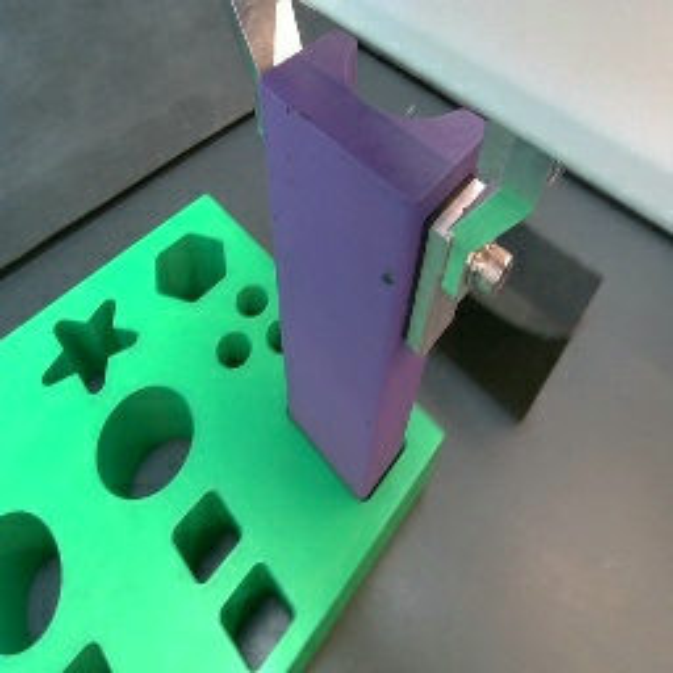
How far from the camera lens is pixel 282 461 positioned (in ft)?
0.71

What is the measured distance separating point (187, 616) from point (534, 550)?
196 mm

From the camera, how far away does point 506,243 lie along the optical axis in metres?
0.34

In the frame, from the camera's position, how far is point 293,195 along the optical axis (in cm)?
13.2

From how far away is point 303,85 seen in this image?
120 mm

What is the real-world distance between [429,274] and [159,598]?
162 mm

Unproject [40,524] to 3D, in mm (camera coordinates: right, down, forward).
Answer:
(-148, 71, 210)

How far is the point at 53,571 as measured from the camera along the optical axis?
0.762 feet

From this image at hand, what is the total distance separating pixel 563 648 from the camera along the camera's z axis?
22.1 centimetres

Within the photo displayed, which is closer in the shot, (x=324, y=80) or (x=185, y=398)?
(x=324, y=80)

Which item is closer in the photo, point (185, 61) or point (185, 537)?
point (185, 537)

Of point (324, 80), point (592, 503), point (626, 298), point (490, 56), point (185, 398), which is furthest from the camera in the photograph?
point (626, 298)

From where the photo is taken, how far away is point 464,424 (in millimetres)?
284

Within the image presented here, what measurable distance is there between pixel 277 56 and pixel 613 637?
27.3 cm

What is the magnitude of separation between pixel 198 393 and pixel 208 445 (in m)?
0.03

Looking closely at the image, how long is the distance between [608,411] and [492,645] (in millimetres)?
155

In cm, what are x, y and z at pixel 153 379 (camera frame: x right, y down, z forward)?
(-10.2, 1.8, 23.9)

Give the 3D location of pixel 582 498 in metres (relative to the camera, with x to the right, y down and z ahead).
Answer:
(0.162, 0.076, 0.260)

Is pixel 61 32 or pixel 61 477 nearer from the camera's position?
pixel 61 477

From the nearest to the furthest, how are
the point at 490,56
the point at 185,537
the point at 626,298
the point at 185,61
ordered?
the point at 490,56 → the point at 185,537 → the point at 626,298 → the point at 185,61

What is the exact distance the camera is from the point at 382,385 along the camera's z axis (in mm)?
147

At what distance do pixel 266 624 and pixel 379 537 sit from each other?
0.07 meters

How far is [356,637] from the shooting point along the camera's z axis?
22.2 cm
